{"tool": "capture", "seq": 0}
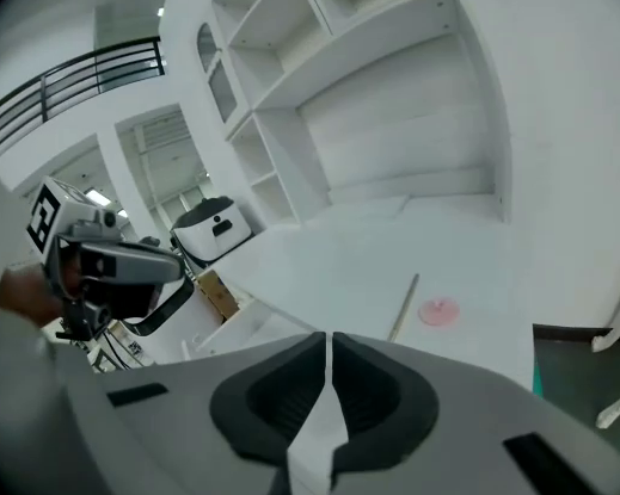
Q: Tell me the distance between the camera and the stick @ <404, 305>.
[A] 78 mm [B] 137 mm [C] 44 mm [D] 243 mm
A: [D]
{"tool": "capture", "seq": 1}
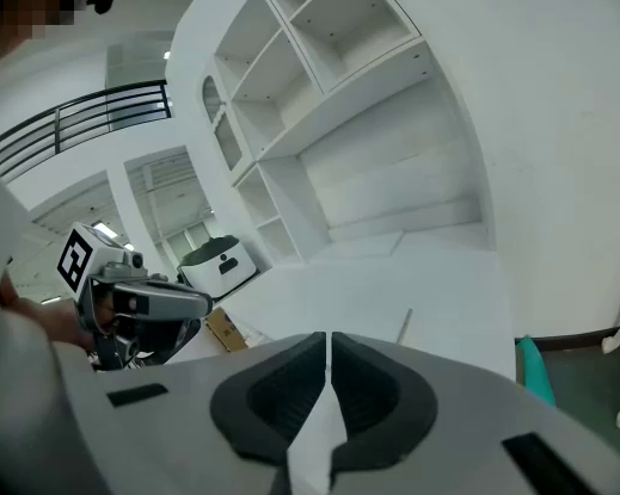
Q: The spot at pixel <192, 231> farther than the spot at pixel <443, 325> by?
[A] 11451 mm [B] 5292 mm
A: [B]
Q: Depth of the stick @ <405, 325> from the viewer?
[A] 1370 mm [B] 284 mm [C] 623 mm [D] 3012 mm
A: [B]
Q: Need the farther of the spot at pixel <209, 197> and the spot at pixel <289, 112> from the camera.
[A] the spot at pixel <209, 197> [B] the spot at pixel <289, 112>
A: [A]
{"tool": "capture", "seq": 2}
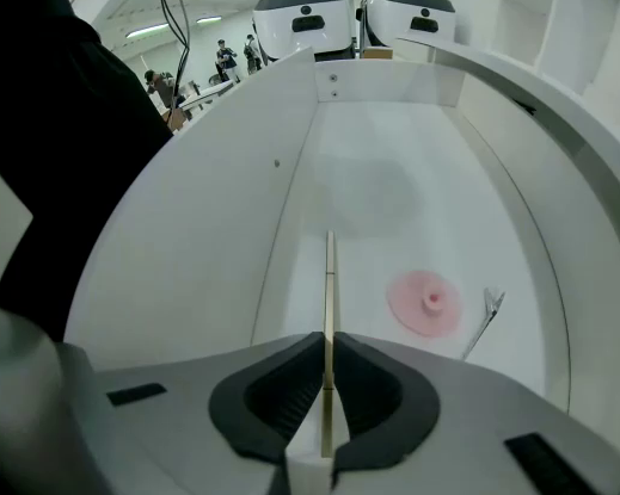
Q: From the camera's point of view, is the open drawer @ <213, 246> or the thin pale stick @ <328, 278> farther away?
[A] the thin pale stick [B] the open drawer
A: [A]
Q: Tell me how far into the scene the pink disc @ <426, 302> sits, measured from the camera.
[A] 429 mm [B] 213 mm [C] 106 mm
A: [C]
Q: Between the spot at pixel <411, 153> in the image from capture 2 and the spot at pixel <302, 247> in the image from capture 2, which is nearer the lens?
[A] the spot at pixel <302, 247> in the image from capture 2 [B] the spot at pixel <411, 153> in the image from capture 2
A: [A]
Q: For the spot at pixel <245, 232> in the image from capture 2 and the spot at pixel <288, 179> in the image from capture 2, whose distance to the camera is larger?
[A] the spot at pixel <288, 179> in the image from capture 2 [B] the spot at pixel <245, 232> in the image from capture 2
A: [A]
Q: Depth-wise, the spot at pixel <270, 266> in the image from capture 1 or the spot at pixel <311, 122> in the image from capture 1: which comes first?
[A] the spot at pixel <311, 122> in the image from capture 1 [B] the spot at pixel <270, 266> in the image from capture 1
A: [A]
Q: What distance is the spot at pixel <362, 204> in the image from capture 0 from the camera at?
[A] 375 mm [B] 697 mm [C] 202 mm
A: [B]
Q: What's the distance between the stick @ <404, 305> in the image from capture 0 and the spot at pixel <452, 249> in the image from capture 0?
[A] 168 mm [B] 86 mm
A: [A]
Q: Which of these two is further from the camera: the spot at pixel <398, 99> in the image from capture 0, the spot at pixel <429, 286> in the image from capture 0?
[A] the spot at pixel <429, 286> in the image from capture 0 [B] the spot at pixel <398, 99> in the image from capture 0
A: [B]
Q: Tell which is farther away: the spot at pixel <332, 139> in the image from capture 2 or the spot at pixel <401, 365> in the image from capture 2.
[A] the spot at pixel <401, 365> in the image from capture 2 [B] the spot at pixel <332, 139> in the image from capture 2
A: [B]
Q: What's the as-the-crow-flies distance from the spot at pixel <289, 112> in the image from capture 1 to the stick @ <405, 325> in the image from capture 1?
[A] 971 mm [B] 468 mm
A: [A]
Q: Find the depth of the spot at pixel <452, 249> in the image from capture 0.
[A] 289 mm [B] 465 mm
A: [A]
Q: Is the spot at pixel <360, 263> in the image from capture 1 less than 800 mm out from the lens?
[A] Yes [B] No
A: [A]
